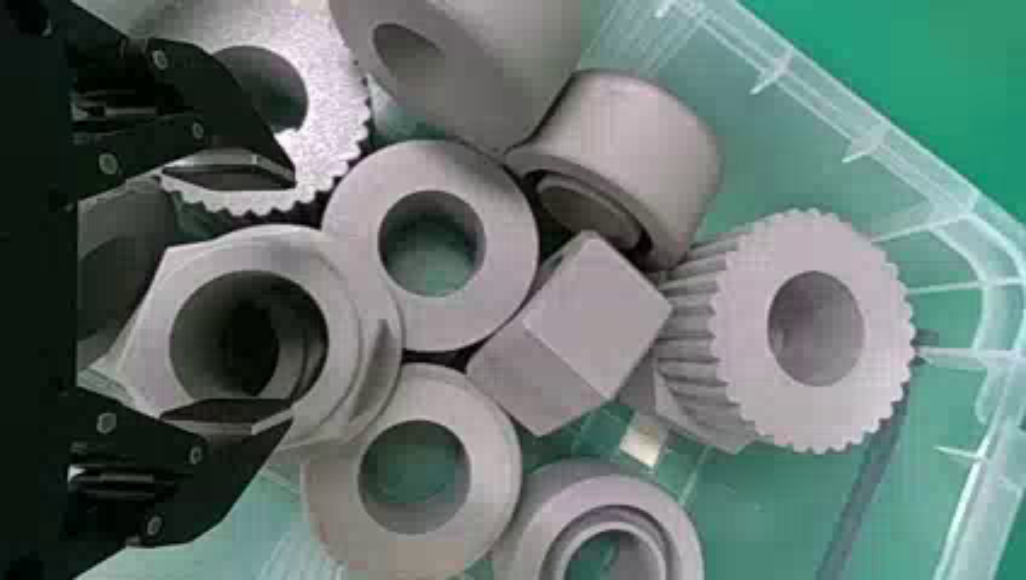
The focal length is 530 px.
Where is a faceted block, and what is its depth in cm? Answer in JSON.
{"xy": [606, 310], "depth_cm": 21.7}
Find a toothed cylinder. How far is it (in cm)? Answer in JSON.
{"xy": [882, 327], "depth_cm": 23.1}
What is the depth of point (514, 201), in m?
0.250
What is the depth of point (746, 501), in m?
0.276
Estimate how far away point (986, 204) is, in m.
0.204
